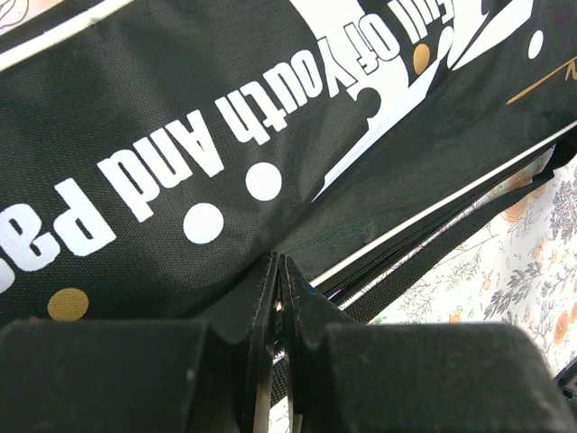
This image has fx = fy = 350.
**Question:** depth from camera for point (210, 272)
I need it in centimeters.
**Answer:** around 13.3 cm

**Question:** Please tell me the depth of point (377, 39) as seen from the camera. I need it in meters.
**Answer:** around 0.139 m

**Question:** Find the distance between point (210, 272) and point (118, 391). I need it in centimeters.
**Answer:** around 10.4 cm

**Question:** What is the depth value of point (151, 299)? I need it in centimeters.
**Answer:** around 12.5 cm

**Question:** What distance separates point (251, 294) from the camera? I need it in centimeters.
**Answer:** around 10.0 cm

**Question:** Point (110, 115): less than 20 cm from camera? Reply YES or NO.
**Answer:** YES

